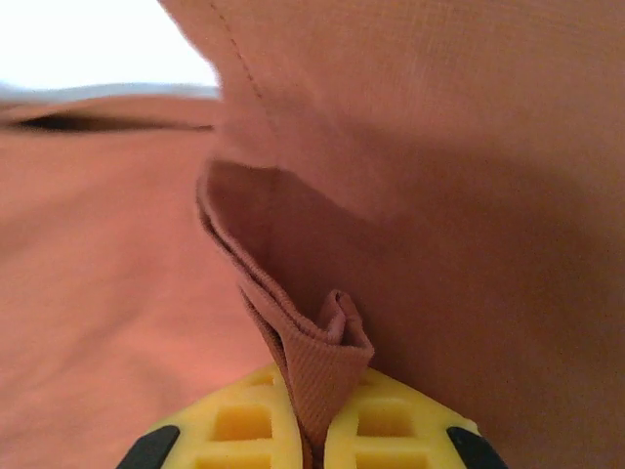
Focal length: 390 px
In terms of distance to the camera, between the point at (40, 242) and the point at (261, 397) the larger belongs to the point at (40, 242).
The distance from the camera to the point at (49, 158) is 18.1 cm.
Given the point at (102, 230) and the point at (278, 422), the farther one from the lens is the point at (102, 230).
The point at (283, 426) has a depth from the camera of 6.4 cm.
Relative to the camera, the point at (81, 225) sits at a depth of 18.6 cm.
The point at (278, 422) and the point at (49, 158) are 18.0 cm apart.
